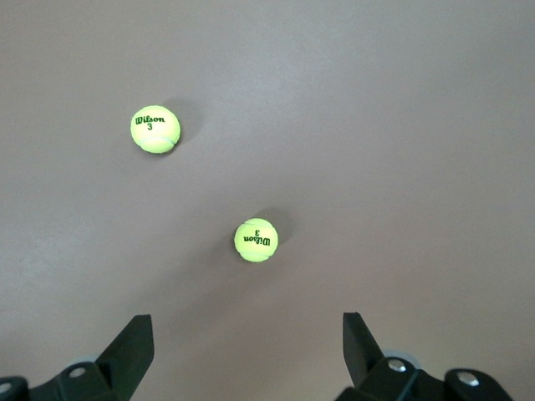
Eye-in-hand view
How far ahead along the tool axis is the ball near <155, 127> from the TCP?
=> 303 mm
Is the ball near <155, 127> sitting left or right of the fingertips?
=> Left
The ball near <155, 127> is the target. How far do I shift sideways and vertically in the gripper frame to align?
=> 145 mm left and 129 mm up
